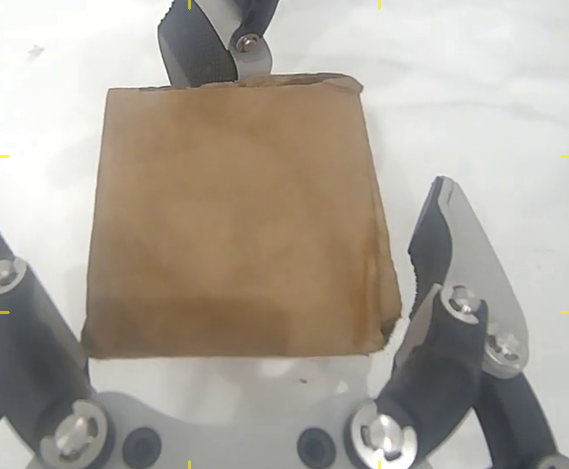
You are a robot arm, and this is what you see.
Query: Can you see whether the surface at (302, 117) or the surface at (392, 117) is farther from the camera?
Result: the surface at (392, 117)
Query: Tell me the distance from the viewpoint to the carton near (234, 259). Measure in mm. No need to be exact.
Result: 113 millimetres
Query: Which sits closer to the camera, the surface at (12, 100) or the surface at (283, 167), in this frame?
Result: the surface at (283, 167)
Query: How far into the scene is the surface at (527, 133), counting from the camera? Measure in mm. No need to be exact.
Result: 218 millimetres
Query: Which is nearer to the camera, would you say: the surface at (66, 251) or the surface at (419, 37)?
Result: the surface at (66, 251)
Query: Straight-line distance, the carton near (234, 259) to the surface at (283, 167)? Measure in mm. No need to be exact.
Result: 30 millimetres
